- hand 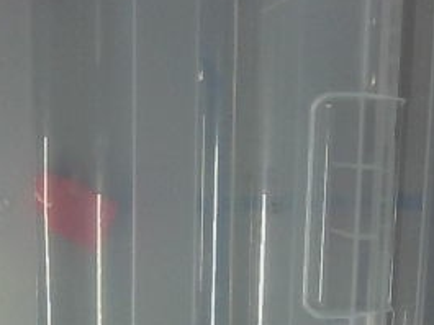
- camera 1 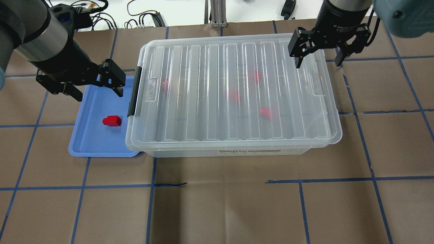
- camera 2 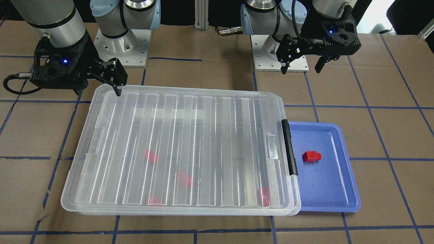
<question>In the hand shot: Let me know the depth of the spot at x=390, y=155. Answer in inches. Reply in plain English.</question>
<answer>Depth: 11.7 inches.</answer>
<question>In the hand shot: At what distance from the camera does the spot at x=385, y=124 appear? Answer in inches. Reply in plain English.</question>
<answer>The camera is 11.6 inches from the spot at x=385, y=124.</answer>
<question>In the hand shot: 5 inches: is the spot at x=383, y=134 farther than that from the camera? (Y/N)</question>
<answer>Y</answer>
